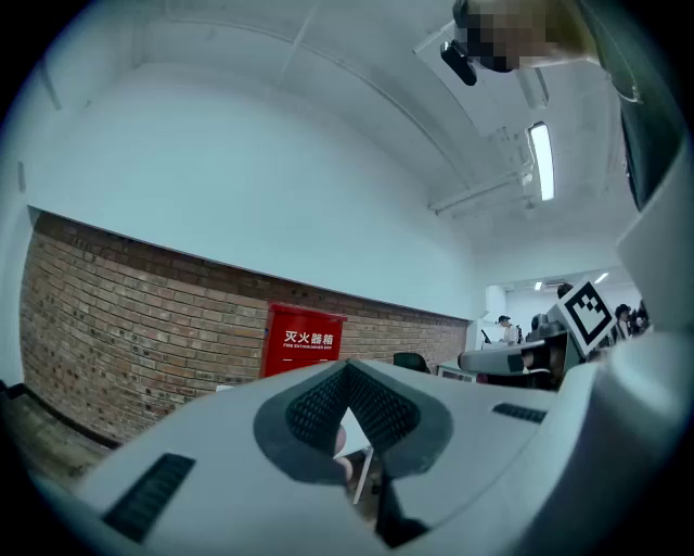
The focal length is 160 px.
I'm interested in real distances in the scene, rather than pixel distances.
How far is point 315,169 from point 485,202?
2.648 m

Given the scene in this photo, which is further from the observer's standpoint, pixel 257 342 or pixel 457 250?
pixel 457 250

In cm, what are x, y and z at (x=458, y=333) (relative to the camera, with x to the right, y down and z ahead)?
(189.2, 96.3, 241.9)

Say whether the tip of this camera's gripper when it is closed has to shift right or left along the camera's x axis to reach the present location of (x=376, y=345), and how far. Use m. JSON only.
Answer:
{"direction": "right", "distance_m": 0.249}

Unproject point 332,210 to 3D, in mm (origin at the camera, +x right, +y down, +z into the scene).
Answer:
(-111, -489, 1124)

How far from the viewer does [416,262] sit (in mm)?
1645

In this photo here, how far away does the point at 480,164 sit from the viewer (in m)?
1.577

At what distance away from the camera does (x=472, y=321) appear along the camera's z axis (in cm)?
273.1

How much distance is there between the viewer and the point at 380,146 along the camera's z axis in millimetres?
1576

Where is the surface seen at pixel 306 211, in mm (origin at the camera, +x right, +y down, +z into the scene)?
(-271, -437, 1009)

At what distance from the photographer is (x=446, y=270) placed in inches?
80.47

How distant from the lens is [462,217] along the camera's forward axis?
2.499 meters

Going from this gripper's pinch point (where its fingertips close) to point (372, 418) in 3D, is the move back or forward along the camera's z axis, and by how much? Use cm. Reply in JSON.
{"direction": "back", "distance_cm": 2.9}

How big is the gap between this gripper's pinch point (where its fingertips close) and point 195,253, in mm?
947

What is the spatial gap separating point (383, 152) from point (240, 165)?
156.3 cm

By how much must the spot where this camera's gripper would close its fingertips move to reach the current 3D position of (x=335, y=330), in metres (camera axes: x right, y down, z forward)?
(-0.065, 0.194, 0.634)

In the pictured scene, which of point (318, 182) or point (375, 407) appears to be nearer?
point (375, 407)

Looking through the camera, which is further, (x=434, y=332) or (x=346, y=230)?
(x=434, y=332)

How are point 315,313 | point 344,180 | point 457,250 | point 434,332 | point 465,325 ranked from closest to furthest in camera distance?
point 315,313 < point 344,180 < point 434,332 < point 457,250 < point 465,325

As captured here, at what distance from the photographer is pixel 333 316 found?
74.8 centimetres

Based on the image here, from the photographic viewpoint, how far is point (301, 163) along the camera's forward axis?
1.023 meters

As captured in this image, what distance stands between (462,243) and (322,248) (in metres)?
2.798

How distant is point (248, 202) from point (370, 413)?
3.498 feet

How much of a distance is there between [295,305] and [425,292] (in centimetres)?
135.1

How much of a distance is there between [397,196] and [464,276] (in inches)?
75.96

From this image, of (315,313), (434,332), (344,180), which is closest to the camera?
(315,313)

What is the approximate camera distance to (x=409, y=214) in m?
1.687
